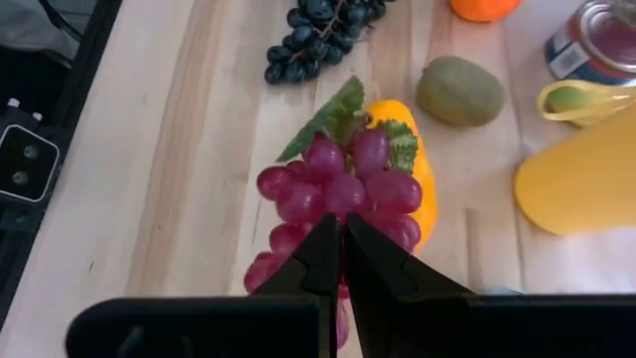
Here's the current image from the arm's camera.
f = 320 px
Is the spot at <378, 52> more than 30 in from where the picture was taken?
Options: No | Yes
No
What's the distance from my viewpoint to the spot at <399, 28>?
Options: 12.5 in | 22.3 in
12.5 in
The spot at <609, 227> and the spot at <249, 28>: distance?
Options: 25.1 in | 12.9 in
12.9 in
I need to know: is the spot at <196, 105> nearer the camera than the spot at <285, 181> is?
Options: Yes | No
No
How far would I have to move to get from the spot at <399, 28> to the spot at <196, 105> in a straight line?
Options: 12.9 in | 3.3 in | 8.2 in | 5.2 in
8.2 in
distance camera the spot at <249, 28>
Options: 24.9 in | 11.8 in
11.8 in
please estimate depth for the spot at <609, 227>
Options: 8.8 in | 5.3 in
8.8 in
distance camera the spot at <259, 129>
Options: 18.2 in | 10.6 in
10.6 in
